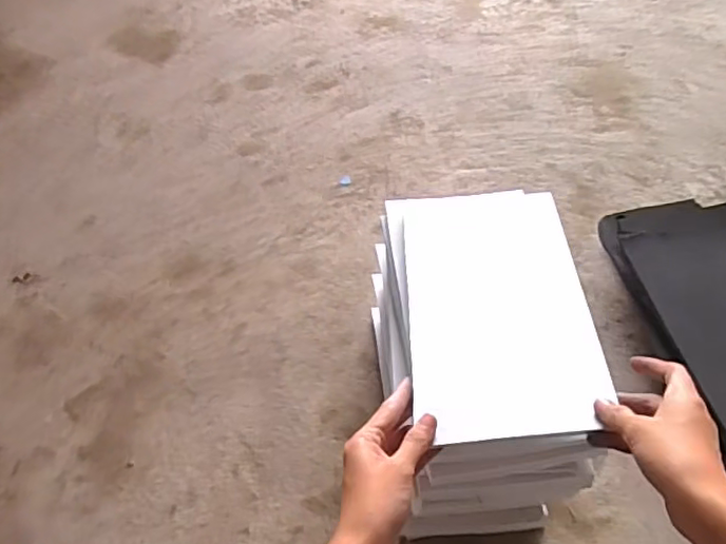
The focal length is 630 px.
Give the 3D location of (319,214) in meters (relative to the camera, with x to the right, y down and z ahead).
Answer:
(-0.065, -0.085, 0.942)

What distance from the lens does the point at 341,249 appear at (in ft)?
2.94

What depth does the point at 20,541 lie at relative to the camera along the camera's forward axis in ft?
2.19

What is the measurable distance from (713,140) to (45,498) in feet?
3.46

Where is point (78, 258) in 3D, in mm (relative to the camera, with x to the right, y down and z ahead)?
(-395, -18, 894)

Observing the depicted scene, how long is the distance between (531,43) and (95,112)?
0.79 meters

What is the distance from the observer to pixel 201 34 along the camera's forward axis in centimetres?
122.7

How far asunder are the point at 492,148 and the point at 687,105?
0.35m

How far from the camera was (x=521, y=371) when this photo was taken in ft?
1.63

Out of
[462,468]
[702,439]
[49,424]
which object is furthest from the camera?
[49,424]

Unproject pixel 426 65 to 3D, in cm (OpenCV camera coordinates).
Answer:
(11.6, -37.3, 113.8)

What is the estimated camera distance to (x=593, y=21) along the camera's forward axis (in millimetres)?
1201

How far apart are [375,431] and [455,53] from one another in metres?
0.89

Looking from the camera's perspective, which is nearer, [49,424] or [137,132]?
[49,424]

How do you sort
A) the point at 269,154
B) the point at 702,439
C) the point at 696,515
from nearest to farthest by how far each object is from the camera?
the point at 696,515, the point at 702,439, the point at 269,154

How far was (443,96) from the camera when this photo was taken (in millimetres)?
1084

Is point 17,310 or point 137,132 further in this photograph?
point 137,132

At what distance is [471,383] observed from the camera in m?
0.50

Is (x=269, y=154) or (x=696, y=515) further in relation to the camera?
(x=269, y=154)

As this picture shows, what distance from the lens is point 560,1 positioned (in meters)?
1.25

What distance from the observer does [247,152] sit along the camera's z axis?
3.342ft

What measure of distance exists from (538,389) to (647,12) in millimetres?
1034

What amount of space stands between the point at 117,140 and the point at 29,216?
186 millimetres
